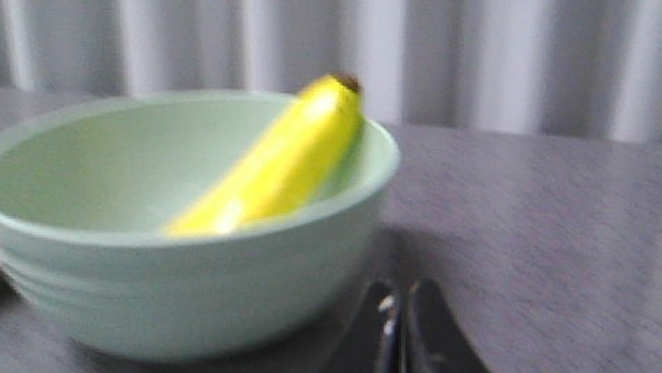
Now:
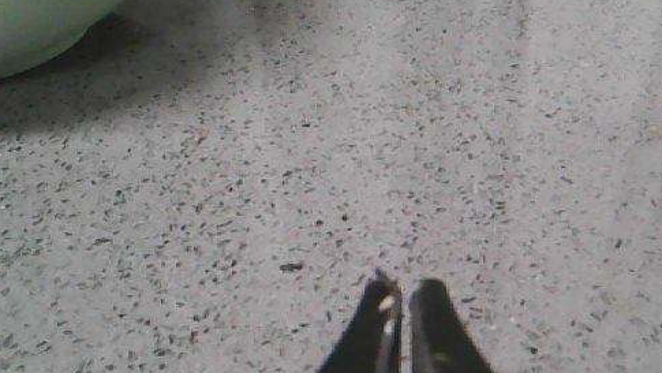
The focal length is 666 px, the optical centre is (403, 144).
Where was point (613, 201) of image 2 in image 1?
out of view
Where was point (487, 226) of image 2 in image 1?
out of view
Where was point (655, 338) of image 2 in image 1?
out of view
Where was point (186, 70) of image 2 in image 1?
hidden
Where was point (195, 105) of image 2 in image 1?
out of view
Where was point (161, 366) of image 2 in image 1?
out of view
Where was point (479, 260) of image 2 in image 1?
out of view
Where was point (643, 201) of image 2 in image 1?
out of view
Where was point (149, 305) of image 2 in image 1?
out of view
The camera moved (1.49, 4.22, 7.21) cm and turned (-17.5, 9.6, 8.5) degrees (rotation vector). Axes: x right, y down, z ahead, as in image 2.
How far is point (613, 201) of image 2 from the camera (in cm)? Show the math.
Same point in image 1: out of view, so can't triangulate
Depth by eye: about 19.7 cm
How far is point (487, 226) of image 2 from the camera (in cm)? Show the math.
Same point in image 1: out of view, so can't triangulate
Depth by eye: about 19.0 cm
